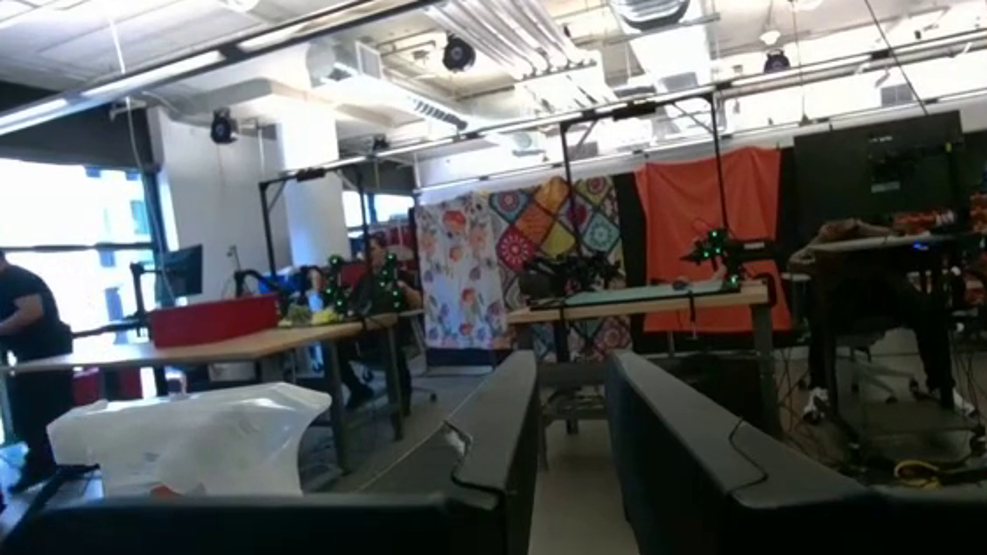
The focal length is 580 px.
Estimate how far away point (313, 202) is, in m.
5.144
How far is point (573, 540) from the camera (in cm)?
224.0
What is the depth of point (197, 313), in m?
2.913
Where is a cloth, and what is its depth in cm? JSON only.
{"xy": [466, 315], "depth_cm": 528.2}
